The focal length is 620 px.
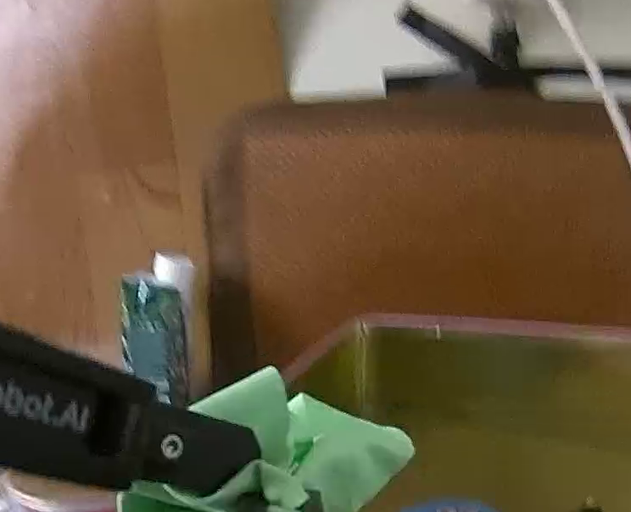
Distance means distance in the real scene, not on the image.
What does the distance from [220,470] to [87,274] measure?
0.420 metres

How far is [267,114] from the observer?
454 mm

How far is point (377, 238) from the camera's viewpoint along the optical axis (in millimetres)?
443

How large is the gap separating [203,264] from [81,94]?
6.66 inches

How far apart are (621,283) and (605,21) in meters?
0.200

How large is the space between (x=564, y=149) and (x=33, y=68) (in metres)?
0.411

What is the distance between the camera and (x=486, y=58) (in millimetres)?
440

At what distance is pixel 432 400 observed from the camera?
0.408 meters

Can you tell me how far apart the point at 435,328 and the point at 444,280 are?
52 millimetres

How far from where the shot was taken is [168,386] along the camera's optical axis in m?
0.426

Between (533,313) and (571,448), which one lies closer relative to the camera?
(571,448)

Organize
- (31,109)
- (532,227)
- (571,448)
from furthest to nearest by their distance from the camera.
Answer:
(31,109), (532,227), (571,448)

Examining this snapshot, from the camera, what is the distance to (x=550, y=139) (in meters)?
0.420

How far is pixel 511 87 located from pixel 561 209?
3.73 inches

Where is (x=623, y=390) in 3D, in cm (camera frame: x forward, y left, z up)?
(36.4, -19.8, -7.9)

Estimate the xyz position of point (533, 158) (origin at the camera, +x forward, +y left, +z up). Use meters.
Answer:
(0.422, -0.152, 0.072)

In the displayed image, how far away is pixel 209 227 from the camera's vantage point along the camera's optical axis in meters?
0.468

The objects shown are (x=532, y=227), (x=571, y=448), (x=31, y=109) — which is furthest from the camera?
(x=31, y=109)

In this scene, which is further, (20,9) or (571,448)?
(20,9)

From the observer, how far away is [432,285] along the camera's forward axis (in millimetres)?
440

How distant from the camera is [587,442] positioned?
0.367 meters

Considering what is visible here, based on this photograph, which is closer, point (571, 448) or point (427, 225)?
point (571, 448)

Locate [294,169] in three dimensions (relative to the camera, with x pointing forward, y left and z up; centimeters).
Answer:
(44.8, 1.4, 6.2)
